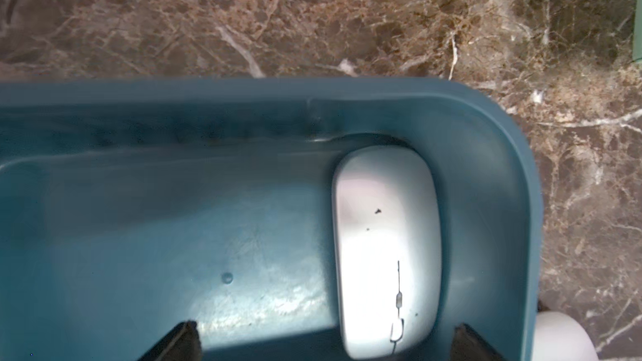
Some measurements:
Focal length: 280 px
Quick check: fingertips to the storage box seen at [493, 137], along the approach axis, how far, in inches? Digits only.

1.2

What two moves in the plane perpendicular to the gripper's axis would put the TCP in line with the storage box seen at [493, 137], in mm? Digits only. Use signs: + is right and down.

60, -56

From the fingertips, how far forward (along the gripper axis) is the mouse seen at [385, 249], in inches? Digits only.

1.8

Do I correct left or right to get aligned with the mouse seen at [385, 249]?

right

